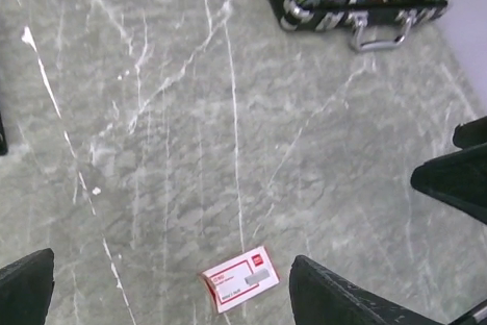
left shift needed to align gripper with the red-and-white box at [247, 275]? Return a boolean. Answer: False
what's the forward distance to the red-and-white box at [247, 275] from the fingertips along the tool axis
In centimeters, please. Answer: Approximately 11.2 centimeters.
